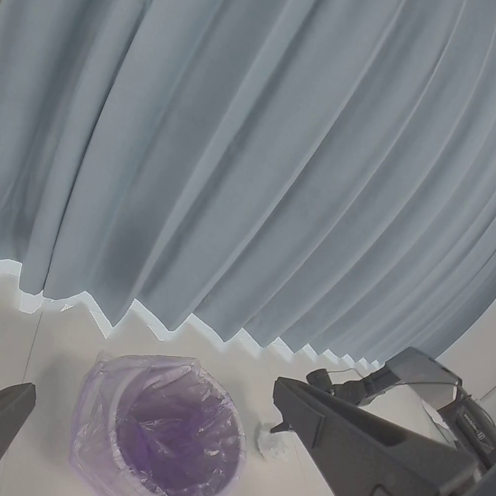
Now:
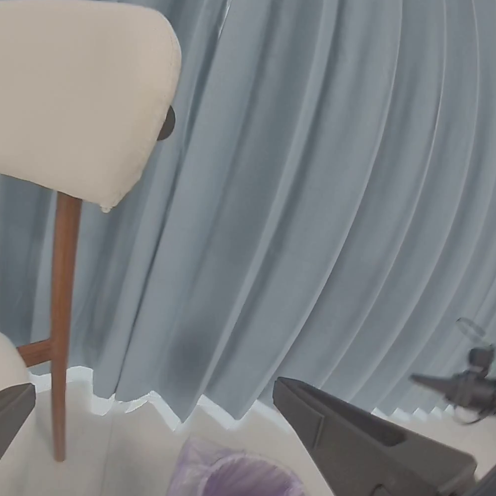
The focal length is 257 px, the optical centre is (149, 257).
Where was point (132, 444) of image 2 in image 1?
[59, 344]
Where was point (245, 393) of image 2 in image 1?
[182, 302]
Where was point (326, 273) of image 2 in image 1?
[287, 183]
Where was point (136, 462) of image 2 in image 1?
[60, 364]
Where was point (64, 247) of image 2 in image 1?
out of view
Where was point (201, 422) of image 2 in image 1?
[132, 328]
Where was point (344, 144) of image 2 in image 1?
[334, 52]
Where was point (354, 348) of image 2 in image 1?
[299, 277]
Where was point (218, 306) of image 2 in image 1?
[163, 197]
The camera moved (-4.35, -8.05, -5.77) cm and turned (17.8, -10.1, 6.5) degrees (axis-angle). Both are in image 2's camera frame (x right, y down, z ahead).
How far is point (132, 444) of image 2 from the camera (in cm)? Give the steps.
Same point in image 1: (59, 344)
Lens distortion: too large to triangulate
Depth by eye ~ 58.9 cm
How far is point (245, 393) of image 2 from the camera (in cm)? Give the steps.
Same point in image 1: (182, 302)
Lens distortion: too large to triangulate
Depth by eye ~ 67.8 cm
